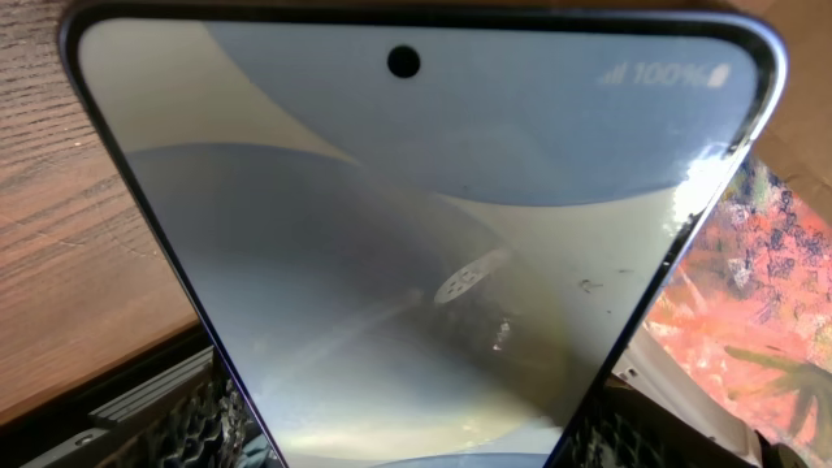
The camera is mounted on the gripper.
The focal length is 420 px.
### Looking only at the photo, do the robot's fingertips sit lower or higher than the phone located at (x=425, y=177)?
Lower.

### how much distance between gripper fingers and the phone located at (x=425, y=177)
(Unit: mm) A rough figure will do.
About 56 millimeters.

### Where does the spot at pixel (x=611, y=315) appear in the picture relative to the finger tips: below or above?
Above.

